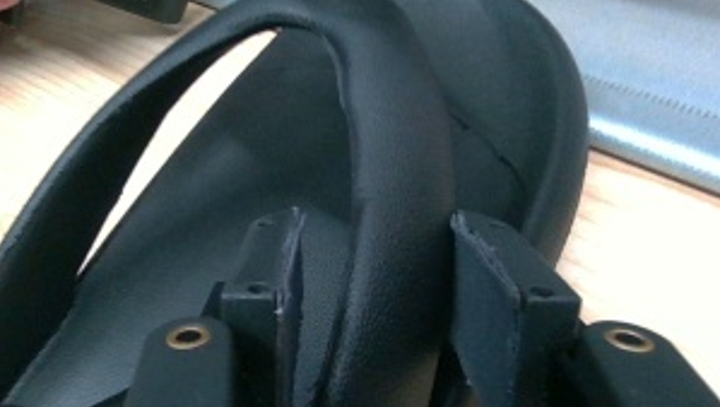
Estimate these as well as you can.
Compute the depth of point 711,162 in camera coordinates. [inches] Round it. Just the number. 6
What's the distance from my viewpoint to point 653,78? [inches] Round it. Just the number. 7
distance from point 482,162 to point 388,374? [inches] Round it. Just the number. 3
Report the point-to-point distance between point 249,307 and point 116,22. [inches] Round it. Just the number. 9
Please report the distance between the lens and point 482,162. [inches] Round it. Just the number. 6
What's nearer the camera in this picture, point 63,323 or point 388,374? point 388,374
So how far is point 63,323 from point 711,162? [inches] Round it. Just the number. 8
